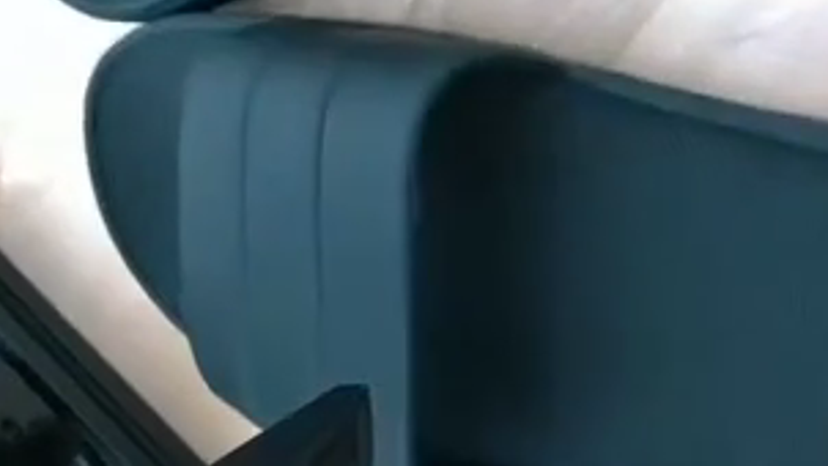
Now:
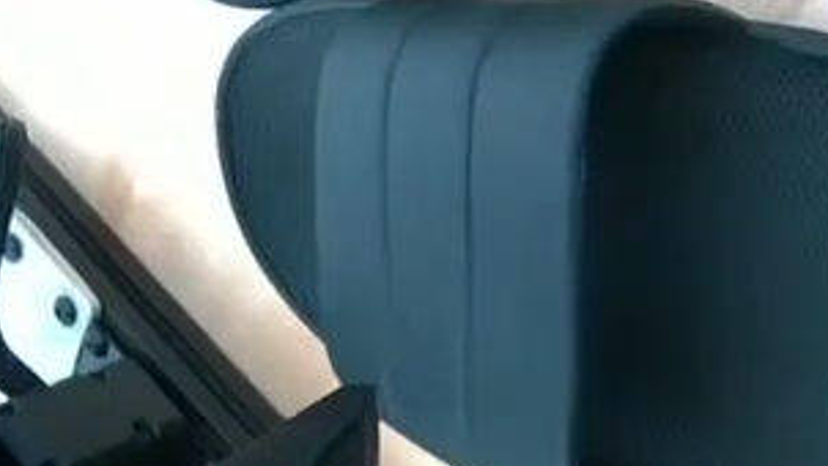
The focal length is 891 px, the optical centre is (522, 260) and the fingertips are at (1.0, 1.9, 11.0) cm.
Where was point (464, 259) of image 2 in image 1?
[314, 273]
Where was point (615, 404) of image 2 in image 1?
[454, 402]
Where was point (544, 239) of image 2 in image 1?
[383, 259]
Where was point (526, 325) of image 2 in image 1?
[368, 333]
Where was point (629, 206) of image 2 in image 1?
[466, 226]
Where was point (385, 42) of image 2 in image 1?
[243, 69]
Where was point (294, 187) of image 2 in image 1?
[160, 198]
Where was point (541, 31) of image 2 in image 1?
[382, 71]
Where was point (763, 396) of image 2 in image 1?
[587, 394]
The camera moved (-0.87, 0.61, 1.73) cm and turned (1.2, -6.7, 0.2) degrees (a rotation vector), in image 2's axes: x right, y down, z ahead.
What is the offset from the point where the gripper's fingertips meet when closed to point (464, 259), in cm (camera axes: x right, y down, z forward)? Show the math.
In image 1: (314, 273)
Lens distortion: small
With the camera's turn undone = (314, 273) rotated by (-1.2, 6.7, -0.2) degrees = (421, 292)
Parallax in x = 421 - 464 = -43 px
Pixels from centre = 421 - 522 = -101 px
Depth = (focal length * move right - pixels from centre * move ahead) / parallax = (891 * (-0.87) - (-101) * 1.73) / (-43) = (-775.17 - (-174.73)) / (-43) = -600.44 / (-43) = 14.0 cm
Right of the camera = (x - centre x) * depth / focal length = (464 - 522) * 14.0 / 891 = -0.9 cm
Down from the camera = (y - centre y) * depth / focal length = (259 - 260) * 14.0 / 891 = 0.0 cm
Offset = (right, down, depth) - fingertips = (-0.9, 0.0, 14.0) - (1.0, 1.9, 11.0) = (-1.9, -1.9, 3.0) cm
Would the fingertips close on that exact spot? no
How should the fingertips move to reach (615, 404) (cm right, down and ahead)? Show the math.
In image 1: (454, 402)
Lens distortion: small
With the camera's turn undone = (454, 402) rotated by (-1.2, 6.7, -0.2) degrees = (559, 421)
Parallax in x = 559 - 615 = -56 px
Pixels from centre = 559 - 522 = 37 px
Depth = (focal length * move right - pixels from centre * move ahead) / parallax = (891 * (-0.87) - 37 * 1.73) / (-56) = (-775.17 - 64.01) / (-56) = -839.18 / (-56) = 15.0 cm
Right of the camera = (x - centre x) * depth / focal length = (615 - 522) * 15.0 / 891 = 1.6 cm
Down from the camera = (y - centre y) * depth / focal length = (404 - 260) * 15.0 / 891 = 2.4 cm
Offset = (right, down, depth) - fingertips = (1.6, 2.4, 15.0) - (1.0, 1.9, 11.0) = (0.6, 0.5, 4.0) cm
Would the fingertips close on that exact spot? no
